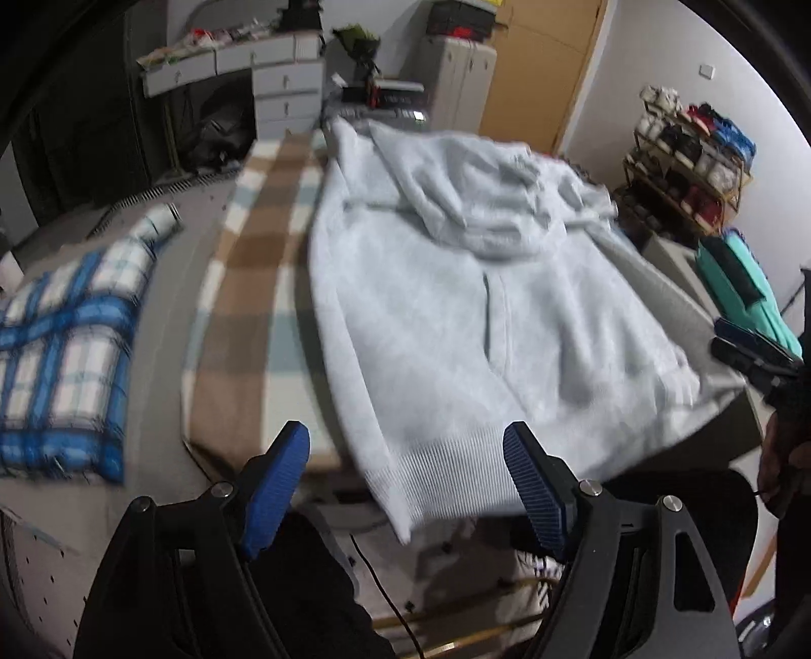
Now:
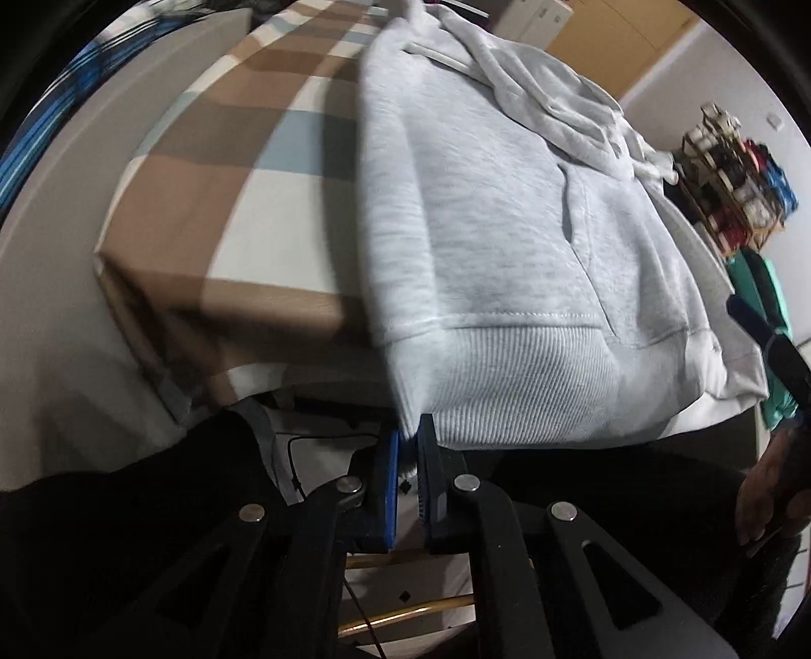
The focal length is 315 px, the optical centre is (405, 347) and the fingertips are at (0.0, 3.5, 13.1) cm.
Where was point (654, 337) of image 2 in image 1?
[579, 403]
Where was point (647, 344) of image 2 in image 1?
[571, 412]
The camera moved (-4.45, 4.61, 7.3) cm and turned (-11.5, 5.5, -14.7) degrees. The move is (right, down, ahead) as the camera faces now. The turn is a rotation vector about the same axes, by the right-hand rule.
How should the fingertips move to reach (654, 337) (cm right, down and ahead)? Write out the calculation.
In image 1: (579, 403)
Lens distortion: too large to triangulate
Depth by eye ~ 13.6 cm
Right of the camera ~ 14.0 cm
Down from the camera ~ -0.5 cm
From the fingertips = (right, down, depth) - fingertips = (14.0, -0.5, 13.6) - (0.0, 3.5, 13.1) = (14.0, -4.0, 0.5) cm
Between the fingers? no
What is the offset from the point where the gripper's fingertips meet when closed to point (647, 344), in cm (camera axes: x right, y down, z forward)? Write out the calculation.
In image 1: (571, 412)
Lens distortion: too large to triangulate
Depth by eye ~ 13.6 cm
Right of the camera ~ 13.4 cm
Down from the camera ~ -0.1 cm
From the fingertips = (right, down, depth) - fingertips = (13.4, -0.1, 13.6) - (0.0, 3.5, 13.1) = (13.4, -3.6, 0.5) cm
Between the fingers? no
